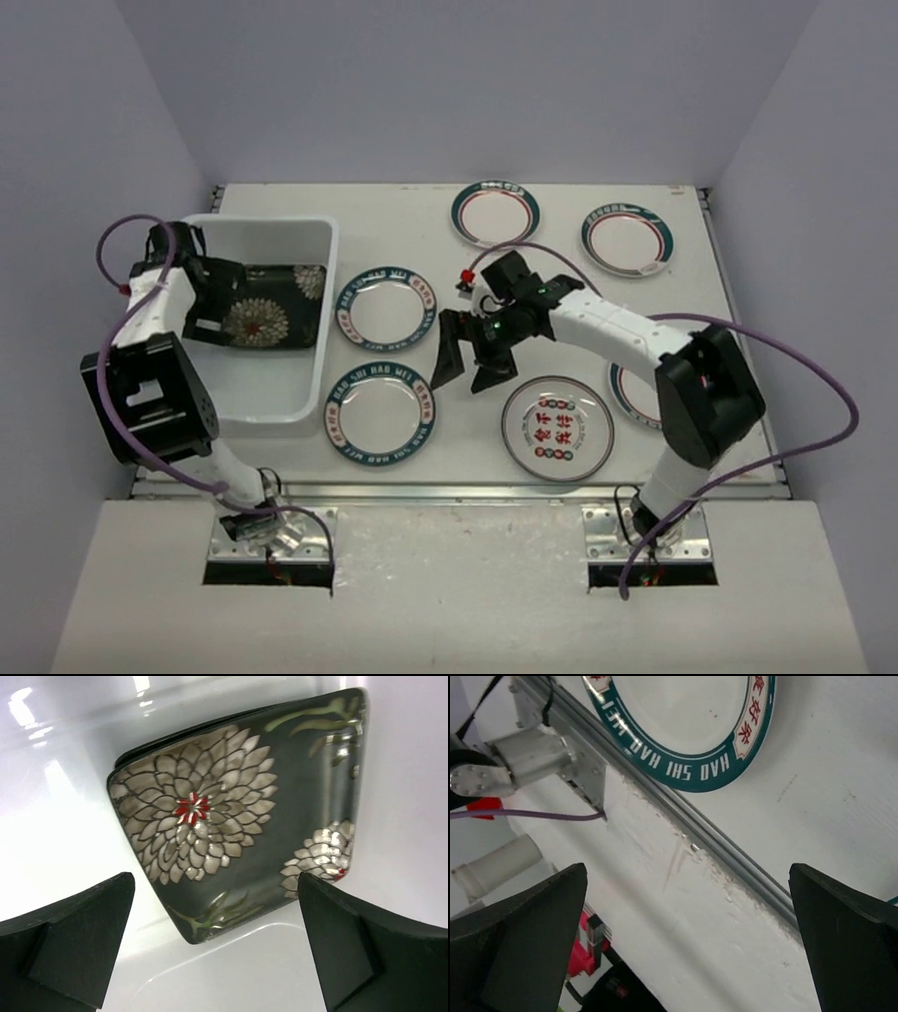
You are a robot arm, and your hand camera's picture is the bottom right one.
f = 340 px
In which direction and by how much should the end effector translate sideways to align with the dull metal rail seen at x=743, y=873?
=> right by 5.2 centimeters
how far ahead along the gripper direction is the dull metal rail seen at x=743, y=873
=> around 9.3 centimeters
